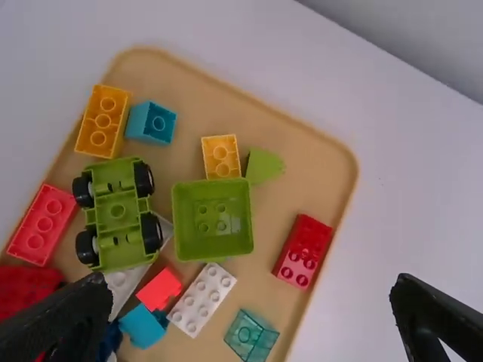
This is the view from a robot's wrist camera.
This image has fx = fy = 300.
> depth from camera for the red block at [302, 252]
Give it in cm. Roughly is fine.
~27 cm.
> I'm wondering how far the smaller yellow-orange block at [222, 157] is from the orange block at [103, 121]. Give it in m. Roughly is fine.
~0.11 m.
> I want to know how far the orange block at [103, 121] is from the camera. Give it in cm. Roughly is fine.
~26 cm.
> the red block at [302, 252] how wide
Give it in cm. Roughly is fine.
~4 cm.
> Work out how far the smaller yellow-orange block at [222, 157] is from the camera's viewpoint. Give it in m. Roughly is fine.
~0.27 m.
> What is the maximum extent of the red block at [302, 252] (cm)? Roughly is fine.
~6 cm.
